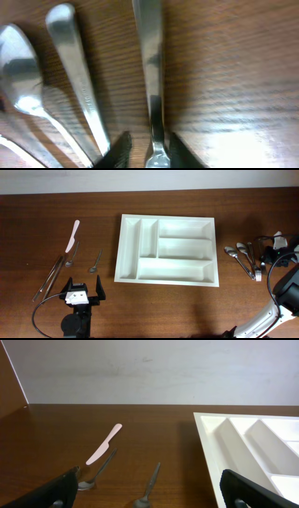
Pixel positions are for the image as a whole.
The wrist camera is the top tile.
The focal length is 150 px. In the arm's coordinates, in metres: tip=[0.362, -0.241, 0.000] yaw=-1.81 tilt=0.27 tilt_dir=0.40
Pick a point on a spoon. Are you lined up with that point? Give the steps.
Spoon: pixel (19, 79)
Going straight down, the gripper lands at: (149, 132)
Gap right in the image ≈ -0.092 m
Gap up in the image ≈ 0.034 m
Image right, in the arm's axes = (cos(yaw), sin(yaw)) = (cos(-1.81), sin(-1.81)) = (-0.237, -0.972)
Image up, in the arm's axes = (-sin(yaw), cos(yaw)) = (0.972, -0.237)
Move = gap right · image right + gap up · image up = -0.092 · (-0.237, -0.972) + 0.034 · (0.972, -0.237) = (0.055, 0.081) m
Goal = tip + move = (0.362, -0.241) + (0.055, 0.081) = (0.417, -0.160) m
Distance to move = √(0.055² + 0.081²) = 0.098 m
Lined up (within 0.02 m)? 0.098 ≥ 0.02, so no
